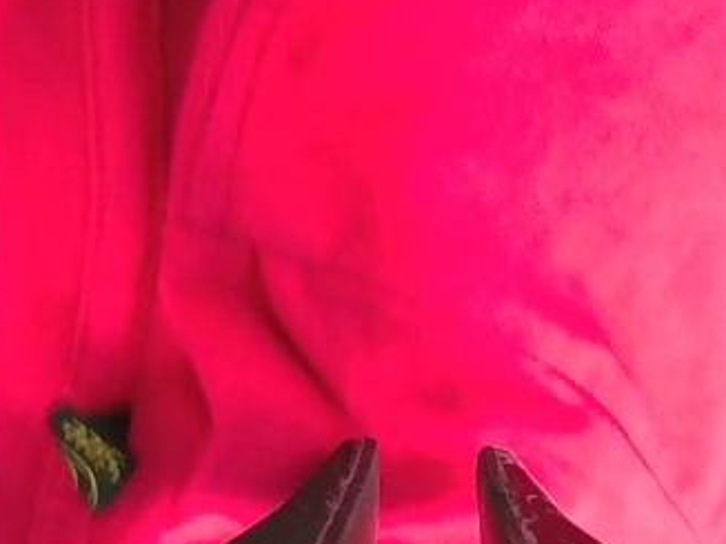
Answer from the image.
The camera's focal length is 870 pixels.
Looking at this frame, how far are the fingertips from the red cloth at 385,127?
5.7 centimeters from the fingertips.
